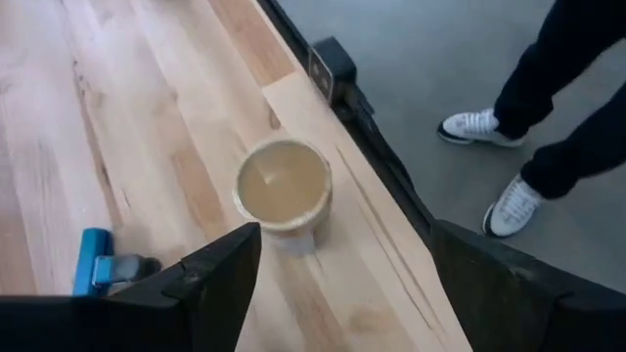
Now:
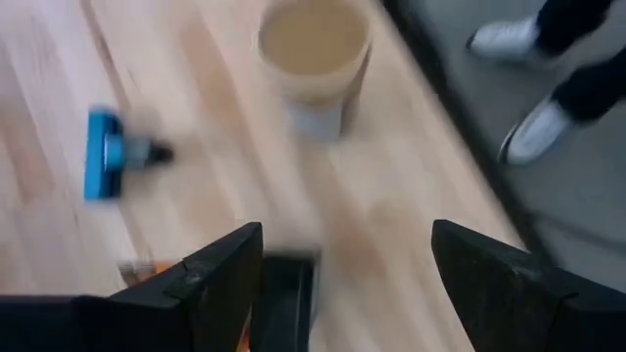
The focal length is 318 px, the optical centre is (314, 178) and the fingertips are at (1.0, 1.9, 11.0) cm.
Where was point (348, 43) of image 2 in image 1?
[314, 185]
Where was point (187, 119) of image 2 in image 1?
[175, 239]
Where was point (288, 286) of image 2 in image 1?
out of view
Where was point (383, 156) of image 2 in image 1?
[357, 263]
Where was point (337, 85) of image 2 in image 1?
[307, 221]
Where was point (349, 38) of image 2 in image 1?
[315, 181]
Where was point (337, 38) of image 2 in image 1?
[305, 182]
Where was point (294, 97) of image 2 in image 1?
[274, 231]
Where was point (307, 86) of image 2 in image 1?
[282, 227]
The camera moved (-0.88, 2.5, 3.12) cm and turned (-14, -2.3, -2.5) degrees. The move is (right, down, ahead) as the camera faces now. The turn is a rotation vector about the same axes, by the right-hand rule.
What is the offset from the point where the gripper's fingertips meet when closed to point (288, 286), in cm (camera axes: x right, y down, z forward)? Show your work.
Match in image 1: out of view, so can't triangulate
Depth by eye ≈ 16.6 cm
Right of the camera = (x - centre x) × depth / focal length = (288 - 314) × 16.6 / 318 = -1.4 cm
Down from the camera = (y - centre y) × depth / focal length = (286 - 178) × 16.6 / 318 = 5.6 cm
Offset = (right, down, depth) - fingertips = (-1.4, 5.6, 16.6) - (1.0, 1.9, 11.0) = (-2.4, 3.7, 5.6) cm
Would closing now pinch that exact spot? no
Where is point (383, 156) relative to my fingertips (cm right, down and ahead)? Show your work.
Match in image 1: (357, 263)
Lens distortion: small
Corrected for the turn = (357, 263) rotated by (14, 2.3, 2.5) degrees = (366, 186)
Shift in y = 186 - 156 = 30 px
Pixels from centre = 186 - 178 = 8 px
Depth = (focal length × move down - pixels from centre × move ahead) / shift = (318 × 2.5 - 8 × 3.12) / 30 = (795 - 24.96) / 30 = 770.04 / 30 = 25.7 cm
Right of the camera = (x - centre x) × depth / focal length = (383 - 314) × 25.7 / 318 = 5.6 cm
Down from the camera = (y - centre y) × depth / focal length = (156 - 178) × 25.7 / 318 = -1.8 cm
Offset = (right, down, depth) - fingertips = (5.6, -1.8, 25.7) - (1.0, 1.9, 11.0) = (4.6, -3.7, 14.7) cm
Would closing now pinch that exact spot? no
